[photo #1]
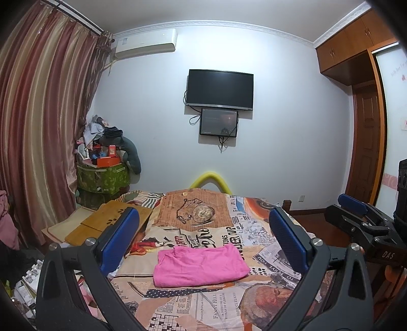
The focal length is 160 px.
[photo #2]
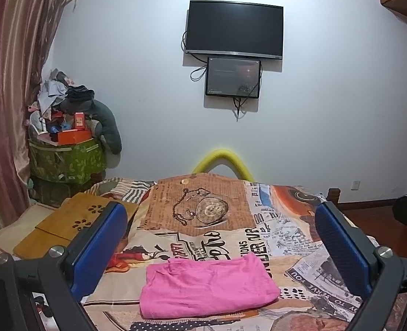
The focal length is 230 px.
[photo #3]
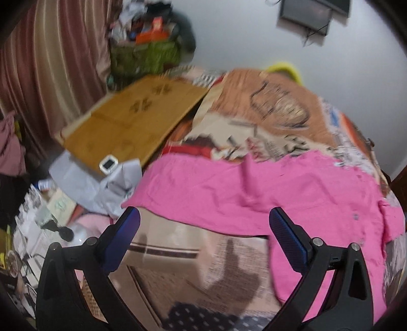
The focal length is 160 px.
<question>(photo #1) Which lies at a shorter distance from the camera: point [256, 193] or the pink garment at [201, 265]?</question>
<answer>the pink garment at [201, 265]</answer>
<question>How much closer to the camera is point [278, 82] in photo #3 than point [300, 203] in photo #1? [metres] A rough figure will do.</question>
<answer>1.3 m</answer>
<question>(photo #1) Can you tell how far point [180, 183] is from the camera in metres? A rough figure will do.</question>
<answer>1.8 m</answer>
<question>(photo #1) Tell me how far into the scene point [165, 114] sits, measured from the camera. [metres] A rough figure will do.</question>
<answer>1.7 m</answer>
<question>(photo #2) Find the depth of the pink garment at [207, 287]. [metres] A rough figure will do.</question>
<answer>0.4 m</answer>
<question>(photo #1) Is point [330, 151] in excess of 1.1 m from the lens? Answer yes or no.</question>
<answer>yes</answer>
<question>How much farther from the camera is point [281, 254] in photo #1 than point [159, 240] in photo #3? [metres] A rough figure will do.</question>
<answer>0.3 m</answer>
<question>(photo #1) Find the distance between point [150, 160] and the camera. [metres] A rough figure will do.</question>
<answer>1.8 m</answer>
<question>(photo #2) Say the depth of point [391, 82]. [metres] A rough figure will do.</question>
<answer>1.4 m</answer>
